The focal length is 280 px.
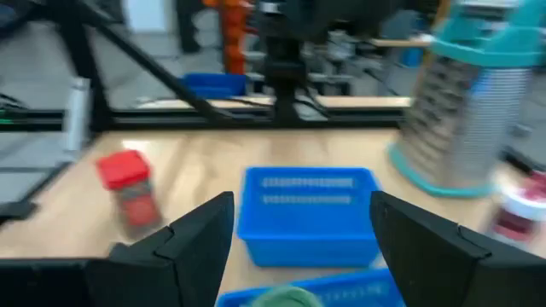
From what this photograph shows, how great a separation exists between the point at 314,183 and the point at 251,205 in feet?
0.277

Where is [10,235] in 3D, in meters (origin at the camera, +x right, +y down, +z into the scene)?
(-0.306, 0.091, 0.316)

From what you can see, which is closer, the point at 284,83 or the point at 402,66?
the point at 284,83

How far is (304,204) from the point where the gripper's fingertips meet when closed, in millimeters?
251

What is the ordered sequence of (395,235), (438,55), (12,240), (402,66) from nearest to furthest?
(395,235), (12,240), (438,55), (402,66)

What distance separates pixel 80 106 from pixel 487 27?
0.616 meters

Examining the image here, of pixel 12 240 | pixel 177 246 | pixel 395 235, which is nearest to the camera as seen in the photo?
pixel 177 246

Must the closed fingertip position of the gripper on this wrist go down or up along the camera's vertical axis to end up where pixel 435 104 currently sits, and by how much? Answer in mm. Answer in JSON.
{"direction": "up", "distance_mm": 90}

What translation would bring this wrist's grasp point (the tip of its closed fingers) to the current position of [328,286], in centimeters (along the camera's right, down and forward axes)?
(2.9, 8.0, 9.8)

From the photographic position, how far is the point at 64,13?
0.431m

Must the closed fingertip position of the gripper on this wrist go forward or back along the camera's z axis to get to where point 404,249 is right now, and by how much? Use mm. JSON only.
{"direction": "back", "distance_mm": 26}

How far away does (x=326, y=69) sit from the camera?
7.026ft

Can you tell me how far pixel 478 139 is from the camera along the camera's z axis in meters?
0.345

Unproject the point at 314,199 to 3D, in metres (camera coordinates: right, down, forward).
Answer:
(0.050, 0.055, 0.353)

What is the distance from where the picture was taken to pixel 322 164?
1.462 feet

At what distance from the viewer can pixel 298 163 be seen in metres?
0.448

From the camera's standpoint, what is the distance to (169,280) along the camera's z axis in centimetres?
5.6

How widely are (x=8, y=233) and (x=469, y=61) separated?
57.2 centimetres

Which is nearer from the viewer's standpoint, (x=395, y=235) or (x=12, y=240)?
(x=395, y=235)

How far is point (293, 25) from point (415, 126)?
0.238 m

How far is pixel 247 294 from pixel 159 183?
0.261m

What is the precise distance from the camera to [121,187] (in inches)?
10.89

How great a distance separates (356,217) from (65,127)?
21.76 inches

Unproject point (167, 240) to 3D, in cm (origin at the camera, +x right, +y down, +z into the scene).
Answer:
(-2.6, 2.0, 6.6)

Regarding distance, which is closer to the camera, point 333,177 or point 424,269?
point 424,269

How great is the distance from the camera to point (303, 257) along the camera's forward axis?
0.870 feet

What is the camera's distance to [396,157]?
17.74 inches
